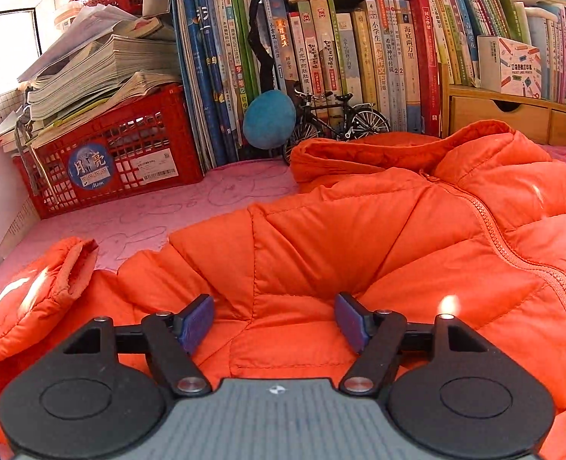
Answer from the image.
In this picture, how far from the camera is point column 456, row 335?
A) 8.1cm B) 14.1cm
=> A) 8.1cm
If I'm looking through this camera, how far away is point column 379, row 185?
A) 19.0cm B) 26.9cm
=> A) 19.0cm
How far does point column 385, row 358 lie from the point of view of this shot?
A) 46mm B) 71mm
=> B) 71mm
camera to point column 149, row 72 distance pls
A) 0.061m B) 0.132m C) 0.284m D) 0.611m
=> C) 0.284m
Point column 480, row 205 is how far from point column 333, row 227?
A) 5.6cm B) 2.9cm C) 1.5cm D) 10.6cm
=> D) 10.6cm
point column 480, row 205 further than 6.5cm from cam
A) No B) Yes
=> B) Yes
